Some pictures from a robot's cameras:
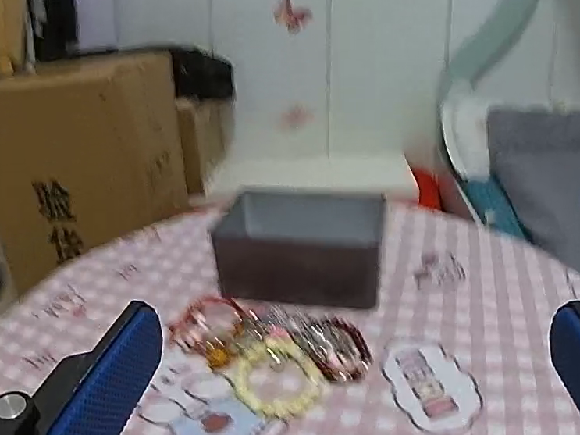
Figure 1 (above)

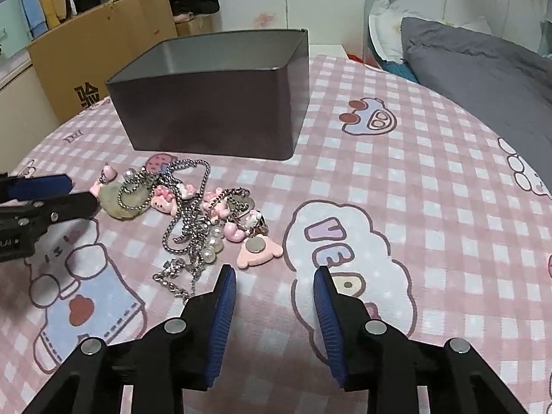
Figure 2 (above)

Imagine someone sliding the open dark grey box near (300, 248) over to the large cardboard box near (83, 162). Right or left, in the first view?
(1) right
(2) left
(2)
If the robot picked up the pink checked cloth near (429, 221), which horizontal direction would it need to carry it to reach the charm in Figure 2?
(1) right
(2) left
(2)
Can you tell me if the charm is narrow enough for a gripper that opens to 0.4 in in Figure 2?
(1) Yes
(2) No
(2)
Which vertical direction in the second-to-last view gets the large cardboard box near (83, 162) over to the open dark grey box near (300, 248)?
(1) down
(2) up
(1)
